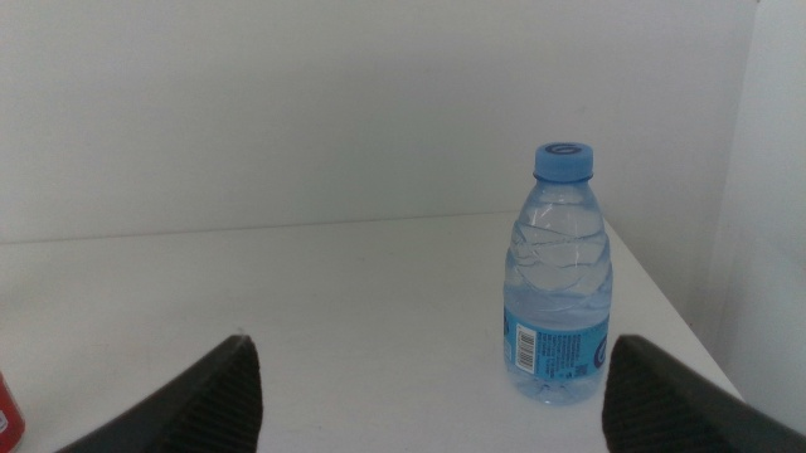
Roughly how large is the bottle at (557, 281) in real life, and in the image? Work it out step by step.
Physical span ≈ 16.5 cm
Opposite edges: (557, 144), (557, 404)
Span in pixels = 404 − 144 = 260 px
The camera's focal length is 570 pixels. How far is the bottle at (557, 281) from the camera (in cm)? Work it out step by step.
Depth = focal length × physical span / span in pixels = 570 × 16.5 / 260 = 36.2 cm
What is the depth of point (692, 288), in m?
0.714
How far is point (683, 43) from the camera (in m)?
0.582
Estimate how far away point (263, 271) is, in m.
0.546
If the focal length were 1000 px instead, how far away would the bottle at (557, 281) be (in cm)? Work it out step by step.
Depth = focal length × physical span / span in pixels = 1000 × 16.5 / 260 = 63.5 cm
